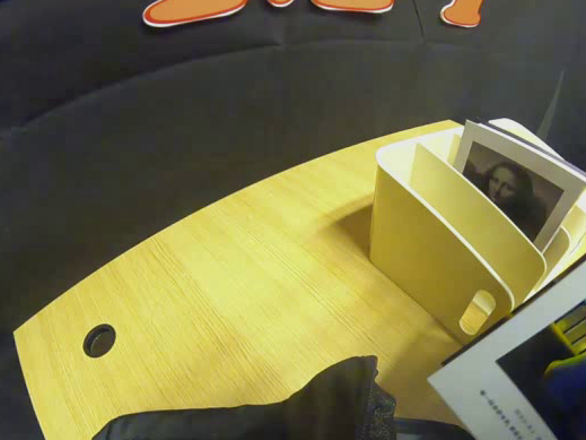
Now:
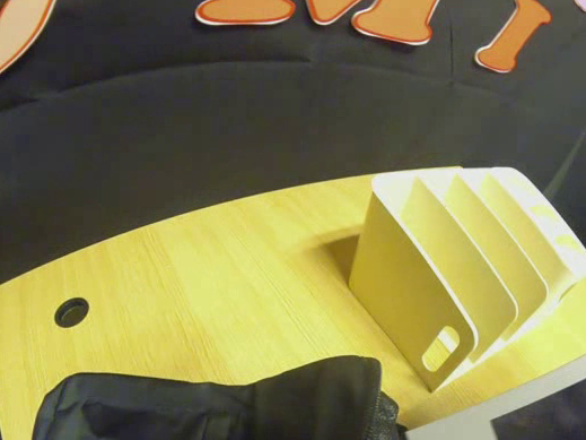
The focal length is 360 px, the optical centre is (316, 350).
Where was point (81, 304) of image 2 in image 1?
[107, 330]
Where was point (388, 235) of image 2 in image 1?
[402, 205]
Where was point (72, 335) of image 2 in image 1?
[106, 362]
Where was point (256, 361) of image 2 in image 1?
[296, 353]
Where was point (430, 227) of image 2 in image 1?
[441, 190]
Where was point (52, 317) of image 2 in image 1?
[81, 348]
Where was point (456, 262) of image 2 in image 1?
[475, 224]
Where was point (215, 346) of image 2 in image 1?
[251, 346]
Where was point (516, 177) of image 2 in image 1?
[512, 126]
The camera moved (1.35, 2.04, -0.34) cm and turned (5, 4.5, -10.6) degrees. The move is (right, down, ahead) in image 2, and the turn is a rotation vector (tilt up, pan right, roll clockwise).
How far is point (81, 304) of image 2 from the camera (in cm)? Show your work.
Match in image 1: (107, 330)
Lens distortion: too large to triangulate
Depth: about 45.9 cm
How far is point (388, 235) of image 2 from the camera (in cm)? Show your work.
Match in image 1: (402, 205)
Lens distortion: too large to triangulate
Depth: about 40.3 cm
